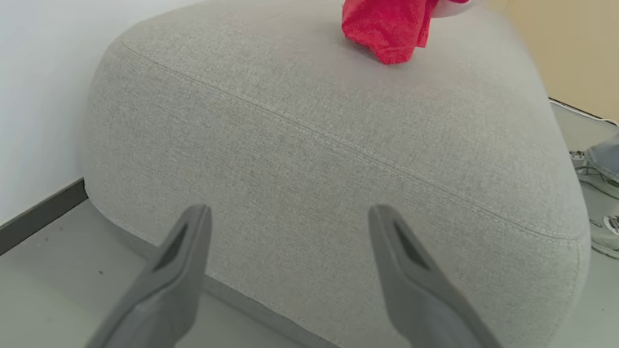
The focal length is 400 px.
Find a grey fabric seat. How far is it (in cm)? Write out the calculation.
Position in the image: (253, 117)
Edge pixels: (87, 115), (587, 230)
Apparent size = √((587 − 87)² + (230 − 115)²) = 513 px
Physical size ≈ 50.2 cm
Depth = focal length × physical size ÷ apparent size = 400 × 50.2 ÷ 513 = 39.1 cm
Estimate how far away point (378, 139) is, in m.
0.360
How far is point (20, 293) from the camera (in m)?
0.490
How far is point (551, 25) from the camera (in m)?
1.496
